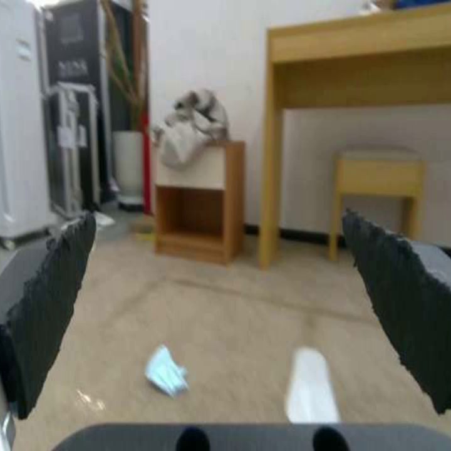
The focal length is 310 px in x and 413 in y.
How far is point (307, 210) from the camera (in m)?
1.707
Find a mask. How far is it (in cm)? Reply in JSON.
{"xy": [166, 373], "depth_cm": 75.1}
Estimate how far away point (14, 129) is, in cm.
162.8
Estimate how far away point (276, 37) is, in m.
1.219
